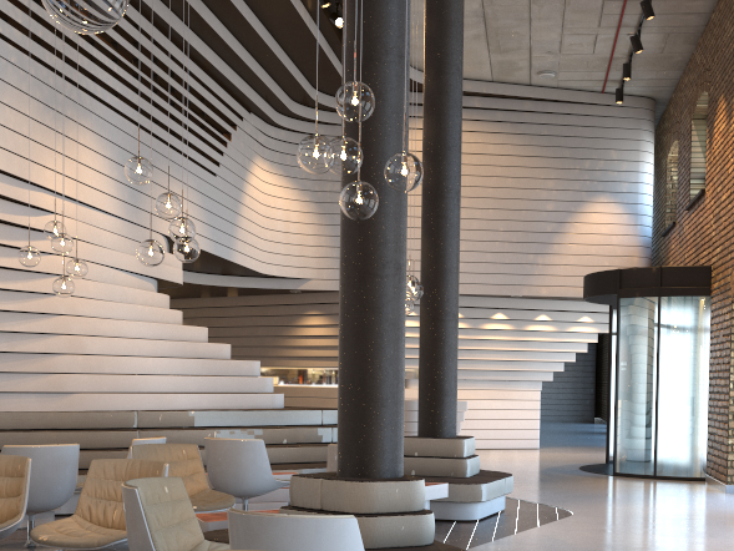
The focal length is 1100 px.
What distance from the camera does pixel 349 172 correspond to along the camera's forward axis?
4.83 metres

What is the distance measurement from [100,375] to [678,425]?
7.42m

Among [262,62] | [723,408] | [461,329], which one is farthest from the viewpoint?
[461,329]

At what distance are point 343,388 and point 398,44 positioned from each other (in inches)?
74.7

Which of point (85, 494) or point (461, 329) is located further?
point (461, 329)

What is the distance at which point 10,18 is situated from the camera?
31.2 feet

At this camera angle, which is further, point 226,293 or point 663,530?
point 226,293

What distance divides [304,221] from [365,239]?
12.3m

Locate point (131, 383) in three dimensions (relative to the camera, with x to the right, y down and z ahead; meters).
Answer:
(-2.31, 1.06, 10.88)

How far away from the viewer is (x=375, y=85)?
20.2 feet

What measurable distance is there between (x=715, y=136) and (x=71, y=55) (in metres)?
7.94

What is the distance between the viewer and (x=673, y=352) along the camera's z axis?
14042 millimetres

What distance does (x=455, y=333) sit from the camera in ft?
34.3

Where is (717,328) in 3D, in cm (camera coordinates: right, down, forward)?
(432, 64, 1339)

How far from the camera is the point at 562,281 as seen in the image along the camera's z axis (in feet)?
61.2

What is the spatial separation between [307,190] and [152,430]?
8.43m

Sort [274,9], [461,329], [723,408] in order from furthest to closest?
[461,329], [274,9], [723,408]

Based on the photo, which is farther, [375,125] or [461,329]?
[461,329]

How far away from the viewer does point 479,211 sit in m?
18.7

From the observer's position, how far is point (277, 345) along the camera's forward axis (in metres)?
19.8

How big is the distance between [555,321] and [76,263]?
40.6 feet

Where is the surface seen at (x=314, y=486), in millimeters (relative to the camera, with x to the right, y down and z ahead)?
(-288, 1149, 5930)

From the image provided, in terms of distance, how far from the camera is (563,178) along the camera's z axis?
18810 mm
